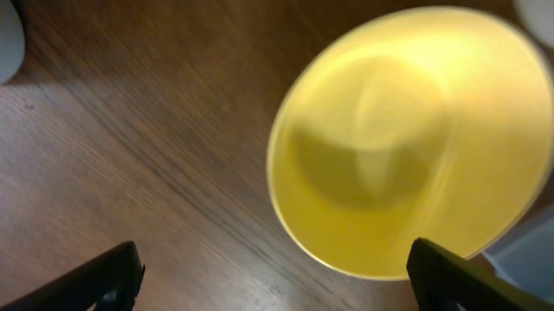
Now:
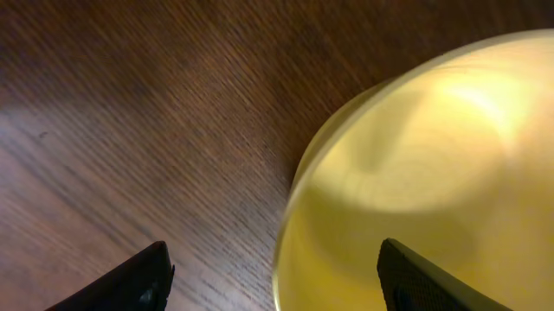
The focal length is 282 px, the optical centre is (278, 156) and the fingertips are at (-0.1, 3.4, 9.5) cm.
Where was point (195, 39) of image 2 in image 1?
[214, 25]
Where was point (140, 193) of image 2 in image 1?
[177, 140]
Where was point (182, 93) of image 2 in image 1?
[206, 64]
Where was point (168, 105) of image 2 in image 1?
[196, 74]
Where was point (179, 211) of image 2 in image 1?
[204, 152]
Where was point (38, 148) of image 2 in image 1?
[108, 108]
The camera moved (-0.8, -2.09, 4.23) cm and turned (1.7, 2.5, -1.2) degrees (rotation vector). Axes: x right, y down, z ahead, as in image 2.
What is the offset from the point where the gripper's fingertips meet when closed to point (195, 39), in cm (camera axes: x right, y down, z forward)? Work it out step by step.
Same point in image 1: (214, 25)
Lens distortion: small, but there's too little parallax to triangulate reliably
Depth ≈ 9.6 cm
Right of the camera = (x − centre x) × depth ÷ focal length = (195 − 278) × 9.6 ÷ 282 = -2.8 cm
Down from the camera = (y − centre y) × depth ÷ focal length = (39 − 156) × 9.6 ÷ 282 = -4.0 cm
Offset = (right, down, depth) − fingertips = (-2.8, -4.0, 9.6) − (-0.1, 3.4, 9.5) = (-2.7, -7.4, 0.1) cm
Between the fingers? no
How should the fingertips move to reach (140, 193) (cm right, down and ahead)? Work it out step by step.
Same point in image 1: (177, 140)
Lens distortion: small
Corrected for the turn = (177, 140) rotated by (-1.7, -2.5, 1.2) degrees = (163, 146)
Disparity in y = 146 − 193 = -47 px
Pixels from centre = 146 − 156 = -10 px
Depth = (focal length × move down − pixels from centre × move ahead) ÷ disparity = (282 × (-2.09) − (-10) × 4.23) ÷ (-47) = (-589.38 − (-42.3)) ÷ (-47) = -547.08 ÷ (-47) = 11.6 cm
Right of the camera = (x − centre x) × depth ÷ focal length = (140 − 278) × 11.6 ÷ 282 = -5.7 cm
Down from the camera = (y − centre y) × depth ÷ focal length = (193 − 156) × 11.6 ÷ 282 = 1.5 cm
Offset = (right, down, depth) − fingertips = (-5.7, 1.5, 11.6) − (-0.1, 3.4, 9.5) = (-5.6, -1.9, 2.1) cm
Between the fingers? no
